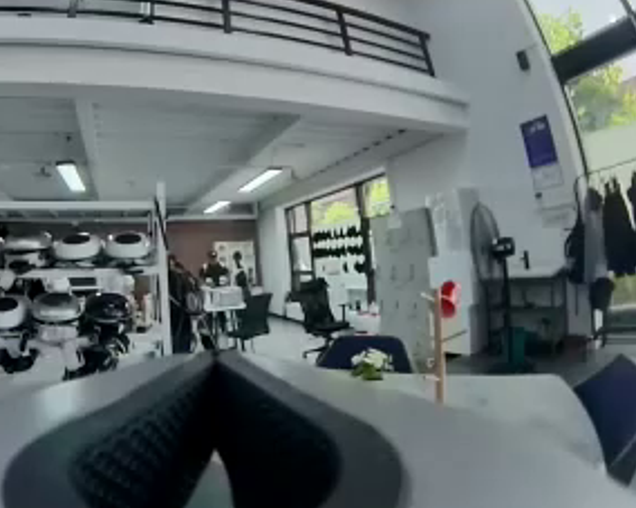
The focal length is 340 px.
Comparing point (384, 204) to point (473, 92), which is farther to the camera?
point (384, 204)

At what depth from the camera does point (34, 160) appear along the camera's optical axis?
3118 millimetres

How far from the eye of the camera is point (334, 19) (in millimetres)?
3092

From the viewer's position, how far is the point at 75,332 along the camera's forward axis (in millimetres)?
1664

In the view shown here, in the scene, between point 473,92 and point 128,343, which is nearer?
point 128,343

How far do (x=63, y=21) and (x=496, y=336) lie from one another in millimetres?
4575

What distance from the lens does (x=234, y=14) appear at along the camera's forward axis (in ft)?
7.83

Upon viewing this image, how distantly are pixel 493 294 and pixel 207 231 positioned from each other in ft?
13.56

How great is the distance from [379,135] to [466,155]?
119.7 cm

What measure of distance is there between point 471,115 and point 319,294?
3087mm

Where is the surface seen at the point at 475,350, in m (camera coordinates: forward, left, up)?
(3.445, -1.594, -0.980)

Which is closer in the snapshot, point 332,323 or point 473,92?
point 473,92

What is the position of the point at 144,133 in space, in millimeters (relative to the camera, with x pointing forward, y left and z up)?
(3102, 1828, 1273)

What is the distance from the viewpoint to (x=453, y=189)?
3973 mm

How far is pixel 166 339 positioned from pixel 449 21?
450.4cm

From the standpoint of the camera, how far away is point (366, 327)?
17.197 ft

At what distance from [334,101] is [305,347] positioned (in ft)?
11.86

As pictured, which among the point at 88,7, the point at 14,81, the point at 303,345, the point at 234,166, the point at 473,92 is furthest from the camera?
the point at 303,345

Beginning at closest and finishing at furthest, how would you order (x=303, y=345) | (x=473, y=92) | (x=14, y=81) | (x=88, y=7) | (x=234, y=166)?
(x=14, y=81) < (x=88, y=7) < (x=473, y=92) < (x=234, y=166) < (x=303, y=345)

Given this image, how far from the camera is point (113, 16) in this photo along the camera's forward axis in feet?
6.23

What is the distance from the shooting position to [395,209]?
4767mm

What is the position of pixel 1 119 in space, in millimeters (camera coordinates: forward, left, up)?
(2106, 2965, 1189)

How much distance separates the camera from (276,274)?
579.3 cm
